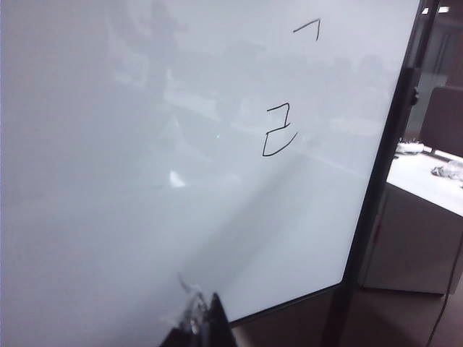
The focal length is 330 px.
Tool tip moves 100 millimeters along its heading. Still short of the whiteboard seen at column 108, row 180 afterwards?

yep

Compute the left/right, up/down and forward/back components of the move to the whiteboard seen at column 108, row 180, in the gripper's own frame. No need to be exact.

It's 14 centimeters to the left, 11 centimeters down and 27 centimeters forward in the gripper's frame.

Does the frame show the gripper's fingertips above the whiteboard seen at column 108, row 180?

Nope.

